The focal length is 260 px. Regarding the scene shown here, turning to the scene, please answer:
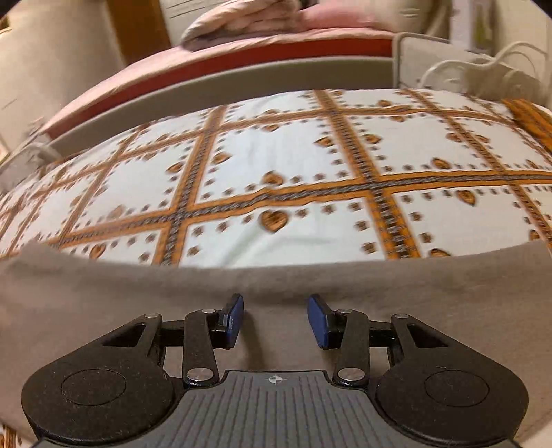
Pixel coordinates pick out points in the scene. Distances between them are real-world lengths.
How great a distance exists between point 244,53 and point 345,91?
0.633 m

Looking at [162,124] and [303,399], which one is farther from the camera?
[162,124]

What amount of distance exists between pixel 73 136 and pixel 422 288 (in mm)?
1427

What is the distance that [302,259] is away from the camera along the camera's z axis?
190mm

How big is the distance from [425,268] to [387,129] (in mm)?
228

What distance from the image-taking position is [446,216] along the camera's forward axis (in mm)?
196

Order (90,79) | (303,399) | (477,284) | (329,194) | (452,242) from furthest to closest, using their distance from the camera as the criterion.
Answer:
(90,79) > (329,194) > (452,242) > (477,284) > (303,399)

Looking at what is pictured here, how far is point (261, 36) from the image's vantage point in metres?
0.851

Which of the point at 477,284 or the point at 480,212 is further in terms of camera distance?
the point at 480,212

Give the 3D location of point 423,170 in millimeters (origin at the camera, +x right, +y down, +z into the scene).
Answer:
(160, -73, 240)

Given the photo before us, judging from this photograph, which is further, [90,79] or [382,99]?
[90,79]

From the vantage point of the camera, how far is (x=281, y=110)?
386mm

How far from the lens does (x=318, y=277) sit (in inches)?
6.65

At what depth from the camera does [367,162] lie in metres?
0.259

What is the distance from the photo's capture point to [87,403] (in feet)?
0.117

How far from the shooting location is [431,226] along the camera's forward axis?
19.2 cm

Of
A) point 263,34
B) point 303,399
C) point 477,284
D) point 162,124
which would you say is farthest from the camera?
point 263,34

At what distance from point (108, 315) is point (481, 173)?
412 millimetres

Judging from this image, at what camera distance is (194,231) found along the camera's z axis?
22.8cm

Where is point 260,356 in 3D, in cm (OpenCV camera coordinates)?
(-0.9, 7.3, 14.6)

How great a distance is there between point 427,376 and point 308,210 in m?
0.184

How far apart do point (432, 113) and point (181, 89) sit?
0.892 meters

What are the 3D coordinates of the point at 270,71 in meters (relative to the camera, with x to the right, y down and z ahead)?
(-0.022, -0.623, 0.821)
